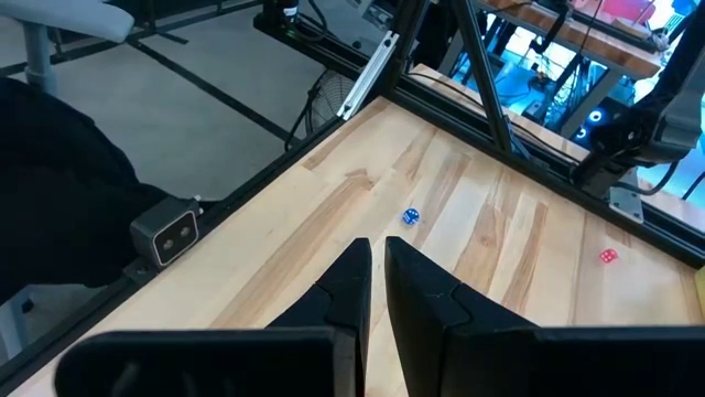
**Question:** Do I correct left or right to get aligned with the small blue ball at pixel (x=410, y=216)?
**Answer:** right

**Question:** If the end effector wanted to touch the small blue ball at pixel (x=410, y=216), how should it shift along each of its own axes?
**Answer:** 60 mm to the right / 120 mm down / 302 mm forward

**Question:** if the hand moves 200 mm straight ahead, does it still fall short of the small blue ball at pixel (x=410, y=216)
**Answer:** yes

